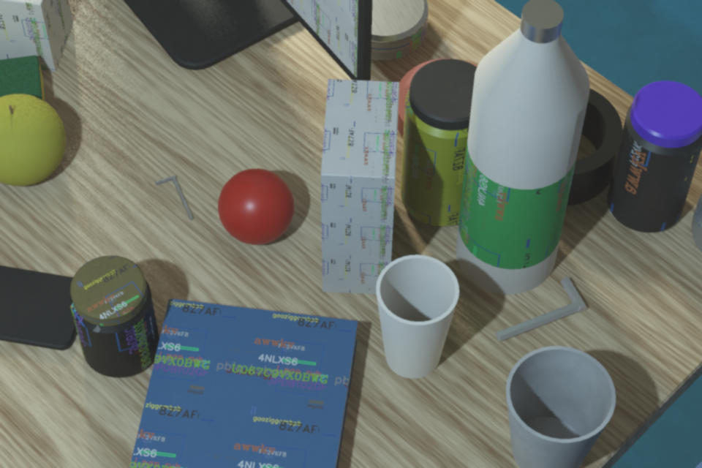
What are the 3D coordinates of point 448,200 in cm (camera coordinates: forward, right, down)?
(139.3, 8.5, -2.9)

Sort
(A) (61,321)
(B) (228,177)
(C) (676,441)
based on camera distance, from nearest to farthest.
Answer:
(A) (61,321), (B) (228,177), (C) (676,441)

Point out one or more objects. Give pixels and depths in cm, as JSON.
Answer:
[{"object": "cup", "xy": [415, 300], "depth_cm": 133.3}]

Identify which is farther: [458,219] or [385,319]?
[458,219]

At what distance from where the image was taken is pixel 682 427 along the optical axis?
219.5cm

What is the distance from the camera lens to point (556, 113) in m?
1.198

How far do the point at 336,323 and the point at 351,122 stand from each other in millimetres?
173

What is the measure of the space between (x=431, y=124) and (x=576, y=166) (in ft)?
0.541

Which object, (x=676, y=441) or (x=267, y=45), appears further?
(x=676, y=441)

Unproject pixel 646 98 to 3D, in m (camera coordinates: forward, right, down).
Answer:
(1.338, 0.246, -0.113)

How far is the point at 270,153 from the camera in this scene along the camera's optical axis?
4.846 ft

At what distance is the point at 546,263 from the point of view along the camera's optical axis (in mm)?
1375

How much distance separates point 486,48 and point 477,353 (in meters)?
0.339

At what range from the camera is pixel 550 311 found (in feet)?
4.508

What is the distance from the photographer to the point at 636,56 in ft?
8.424

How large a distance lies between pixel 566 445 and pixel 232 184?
372mm

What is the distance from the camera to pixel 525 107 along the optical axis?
119.3cm

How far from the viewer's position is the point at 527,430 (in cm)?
121.5
